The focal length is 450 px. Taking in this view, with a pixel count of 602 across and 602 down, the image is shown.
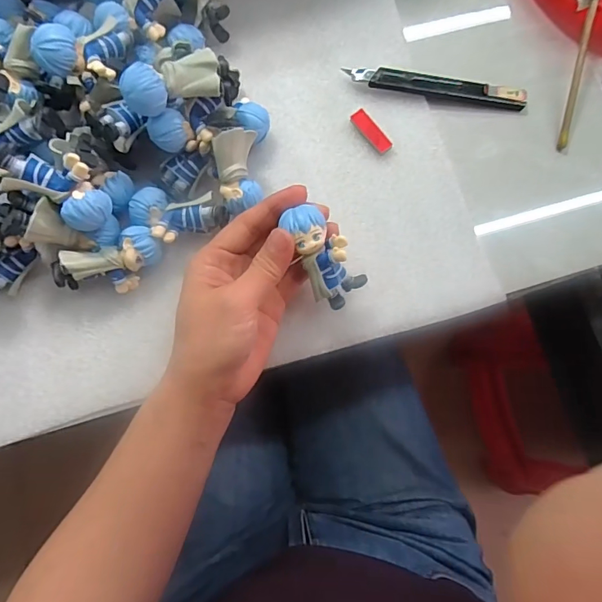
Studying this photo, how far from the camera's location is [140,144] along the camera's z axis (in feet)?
1.027

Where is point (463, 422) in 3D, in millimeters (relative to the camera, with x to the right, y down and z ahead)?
(369, 274, 1021)

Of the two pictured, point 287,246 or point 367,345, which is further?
point 367,345

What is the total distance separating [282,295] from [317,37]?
212mm

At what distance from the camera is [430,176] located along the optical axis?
1.053 ft

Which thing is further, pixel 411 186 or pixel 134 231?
pixel 411 186

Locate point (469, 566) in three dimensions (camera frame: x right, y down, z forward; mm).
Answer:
(158, 247, 429)

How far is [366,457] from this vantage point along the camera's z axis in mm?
436

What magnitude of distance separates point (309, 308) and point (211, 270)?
0.249ft

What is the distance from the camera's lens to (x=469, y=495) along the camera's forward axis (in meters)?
1.028

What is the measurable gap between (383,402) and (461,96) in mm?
286

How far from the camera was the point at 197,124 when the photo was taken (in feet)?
0.925

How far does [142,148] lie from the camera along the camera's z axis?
315mm

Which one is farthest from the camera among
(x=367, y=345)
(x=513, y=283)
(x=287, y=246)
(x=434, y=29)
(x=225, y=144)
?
(x=367, y=345)

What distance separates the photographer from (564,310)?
50.2 centimetres

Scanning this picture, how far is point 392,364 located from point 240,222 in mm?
264

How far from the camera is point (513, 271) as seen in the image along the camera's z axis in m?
0.312

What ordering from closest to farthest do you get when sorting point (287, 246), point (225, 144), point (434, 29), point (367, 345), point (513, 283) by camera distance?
point (287, 246)
point (225, 144)
point (513, 283)
point (434, 29)
point (367, 345)

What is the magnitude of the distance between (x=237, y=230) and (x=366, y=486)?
29.2cm

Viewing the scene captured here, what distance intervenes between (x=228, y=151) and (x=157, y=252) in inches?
3.16

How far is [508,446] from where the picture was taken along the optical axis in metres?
0.887

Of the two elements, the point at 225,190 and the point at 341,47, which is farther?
the point at 341,47

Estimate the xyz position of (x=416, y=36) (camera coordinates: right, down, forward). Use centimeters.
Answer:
(9.2, -20.9, 34.1)
